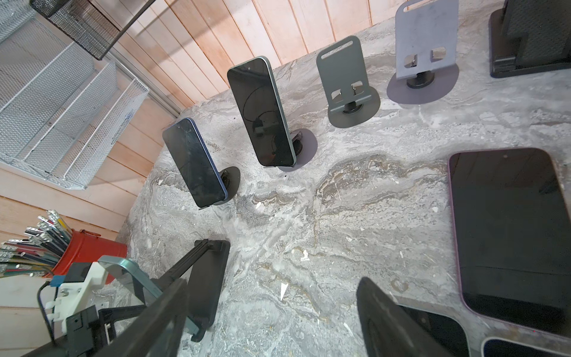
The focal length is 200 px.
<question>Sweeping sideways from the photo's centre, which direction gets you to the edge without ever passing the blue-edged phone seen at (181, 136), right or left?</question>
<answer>Right.</answer>
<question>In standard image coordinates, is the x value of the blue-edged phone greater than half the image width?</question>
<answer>No.</answer>
